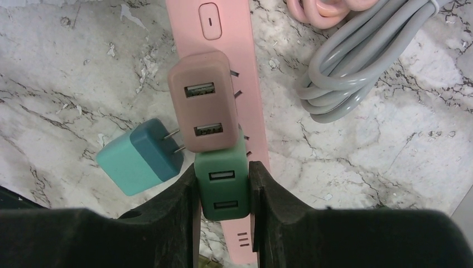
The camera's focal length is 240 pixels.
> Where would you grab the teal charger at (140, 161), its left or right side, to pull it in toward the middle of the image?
right
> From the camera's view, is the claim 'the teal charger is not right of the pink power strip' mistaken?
no
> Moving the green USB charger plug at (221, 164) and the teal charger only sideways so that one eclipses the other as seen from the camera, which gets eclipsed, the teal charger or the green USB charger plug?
the teal charger
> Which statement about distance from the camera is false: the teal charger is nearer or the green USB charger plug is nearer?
the teal charger is nearer
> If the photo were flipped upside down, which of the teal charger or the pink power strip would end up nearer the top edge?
the teal charger
